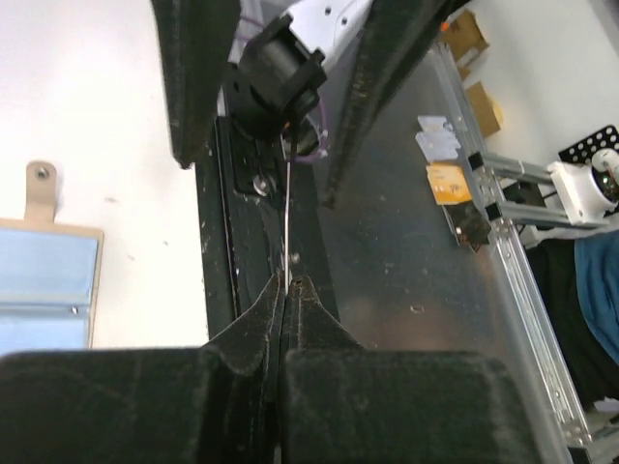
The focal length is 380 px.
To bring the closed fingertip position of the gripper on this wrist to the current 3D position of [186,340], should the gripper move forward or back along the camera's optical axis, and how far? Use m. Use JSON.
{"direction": "forward", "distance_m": 0.212}

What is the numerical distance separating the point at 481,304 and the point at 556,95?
6.359ft

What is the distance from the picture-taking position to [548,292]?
0.921m

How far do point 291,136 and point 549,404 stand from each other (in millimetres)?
589

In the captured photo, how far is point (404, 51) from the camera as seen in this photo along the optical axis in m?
0.092

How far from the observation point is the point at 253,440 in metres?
0.061

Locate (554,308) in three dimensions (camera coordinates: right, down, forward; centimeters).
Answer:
(58.3, 17.3, 90.1)

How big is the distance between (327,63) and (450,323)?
399 mm

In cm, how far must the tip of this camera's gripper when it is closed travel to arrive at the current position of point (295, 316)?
5.0

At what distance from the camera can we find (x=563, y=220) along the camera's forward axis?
2.692ft

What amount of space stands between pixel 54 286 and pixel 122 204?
99 millimetres

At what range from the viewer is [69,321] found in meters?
0.314

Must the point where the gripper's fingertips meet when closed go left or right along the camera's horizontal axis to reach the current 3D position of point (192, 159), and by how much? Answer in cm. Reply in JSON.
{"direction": "left", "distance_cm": 3.1}

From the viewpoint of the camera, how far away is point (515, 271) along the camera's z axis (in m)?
0.696

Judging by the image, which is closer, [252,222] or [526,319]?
[252,222]

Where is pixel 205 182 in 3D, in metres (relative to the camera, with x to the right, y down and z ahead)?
(-0.124, -0.063, 0.440)

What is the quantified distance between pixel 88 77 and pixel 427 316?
0.516m

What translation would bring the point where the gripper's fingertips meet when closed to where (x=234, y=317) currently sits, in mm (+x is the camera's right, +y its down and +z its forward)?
(-75, 66, 249)

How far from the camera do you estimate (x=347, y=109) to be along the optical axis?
0.100m

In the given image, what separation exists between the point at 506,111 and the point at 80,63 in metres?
2.360

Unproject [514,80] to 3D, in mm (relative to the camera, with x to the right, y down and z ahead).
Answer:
(1181, -912, 2192)

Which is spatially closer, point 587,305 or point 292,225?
point 292,225

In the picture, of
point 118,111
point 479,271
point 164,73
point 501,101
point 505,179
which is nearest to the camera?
point 164,73

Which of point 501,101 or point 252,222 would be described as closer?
point 252,222

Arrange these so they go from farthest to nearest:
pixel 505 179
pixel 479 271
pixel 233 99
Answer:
1. pixel 505 179
2. pixel 479 271
3. pixel 233 99

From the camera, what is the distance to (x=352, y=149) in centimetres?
10.6

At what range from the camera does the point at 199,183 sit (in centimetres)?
43.6
